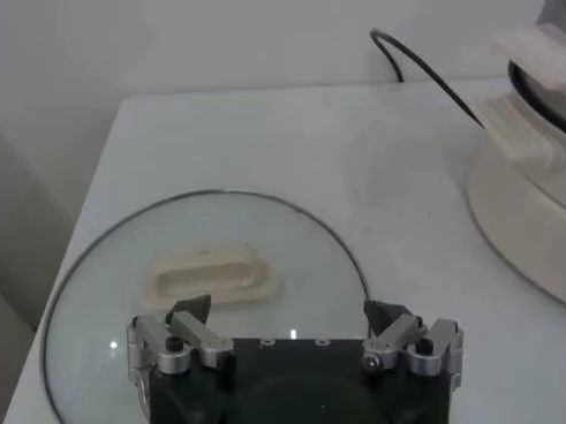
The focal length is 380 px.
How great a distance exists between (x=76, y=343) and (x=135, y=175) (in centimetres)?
21.2

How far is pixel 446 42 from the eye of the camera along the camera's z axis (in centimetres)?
59.3

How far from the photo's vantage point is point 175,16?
0.504m

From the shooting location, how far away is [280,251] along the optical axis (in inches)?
14.29

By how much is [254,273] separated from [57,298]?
0.178m

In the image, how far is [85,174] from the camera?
2.159 ft

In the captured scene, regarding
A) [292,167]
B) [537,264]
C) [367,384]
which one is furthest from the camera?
[292,167]

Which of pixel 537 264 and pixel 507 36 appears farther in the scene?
pixel 537 264

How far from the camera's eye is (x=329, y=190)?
17.06 inches

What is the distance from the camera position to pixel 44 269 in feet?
2.674

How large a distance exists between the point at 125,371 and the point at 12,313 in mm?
576

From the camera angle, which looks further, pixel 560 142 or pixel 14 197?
pixel 14 197

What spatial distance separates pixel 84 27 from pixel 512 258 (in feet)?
1.885

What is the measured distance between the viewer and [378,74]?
609mm

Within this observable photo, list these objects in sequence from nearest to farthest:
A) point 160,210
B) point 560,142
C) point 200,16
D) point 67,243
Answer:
point 560,142 → point 160,210 → point 200,16 → point 67,243

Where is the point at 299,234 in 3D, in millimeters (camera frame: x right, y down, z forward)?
(16, 22, 377)

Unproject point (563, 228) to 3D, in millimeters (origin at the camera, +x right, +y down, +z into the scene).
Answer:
(216, 13, 299)

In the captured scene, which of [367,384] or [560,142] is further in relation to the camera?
[560,142]

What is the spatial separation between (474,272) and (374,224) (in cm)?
10.3

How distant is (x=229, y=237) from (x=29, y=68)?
16.12 inches

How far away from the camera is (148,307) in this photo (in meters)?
0.300

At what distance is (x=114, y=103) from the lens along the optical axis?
576 millimetres

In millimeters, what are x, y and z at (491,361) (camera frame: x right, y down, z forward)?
(162, 116, 299)
